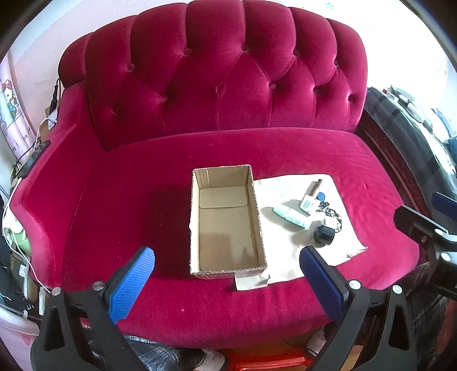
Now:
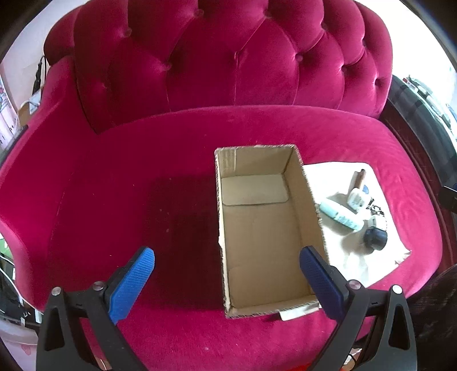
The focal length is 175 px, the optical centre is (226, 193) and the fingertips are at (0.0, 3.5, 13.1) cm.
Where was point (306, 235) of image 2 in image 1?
[255, 229]
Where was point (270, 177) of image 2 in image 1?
[235, 188]
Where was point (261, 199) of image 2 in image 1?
[227, 204]
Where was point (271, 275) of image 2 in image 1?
[230, 256]
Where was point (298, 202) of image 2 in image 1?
[252, 207]
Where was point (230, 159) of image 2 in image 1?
[204, 176]
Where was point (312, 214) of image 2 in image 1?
[256, 216]
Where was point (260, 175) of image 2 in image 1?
[228, 187]
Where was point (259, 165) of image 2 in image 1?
[226, 179]
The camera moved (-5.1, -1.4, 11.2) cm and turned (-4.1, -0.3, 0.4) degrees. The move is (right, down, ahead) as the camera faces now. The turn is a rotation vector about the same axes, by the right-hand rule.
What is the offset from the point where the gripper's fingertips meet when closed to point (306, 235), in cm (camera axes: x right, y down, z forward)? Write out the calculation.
Match in image 1: (255, 229)
Lens distortion: too large to triangulate
Depth ≈ 21.7 cm
Right of the camera ≈ 11.0 cm
Down from the camera ≈ 5.7 cm
Offset = (right, down, depth) − fingertips = (11.0, 5.7, 21.7) − (0.0, 3.5, 13.1) = (11.0, 2.2, 8.6) cm
Between the fingers? no
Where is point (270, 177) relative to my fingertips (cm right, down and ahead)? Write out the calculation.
Match in image 1: (235, 188)
Lens distortion: small
Without the rotation = (235, 188) rotated by (4.1, 0.3, -0.4) degrees = (236, 175)
Parallax in x = 236 − 270 = -34 px
Pixels from centre = 236 − 226 = 10 px
Depth = (focal length × move right − pixels from centre × move ahead) / parallax = (175 × (-5.1) − 10 × 11.2) / (-34) = (-892.5 − 112) / (-34) = -1004.5 / (-34) = 29.5 cm
Right of the camera ≈ 7.5 cm
Down from the camera ≈ -2.9 cm
Offset = (right, down, depth) − fingertips = (7.5, -2.9, 29.5) − (0.0, 3.5, 13.1) = (7.5, -6.4, 16.4) cm
Between the fingers? no
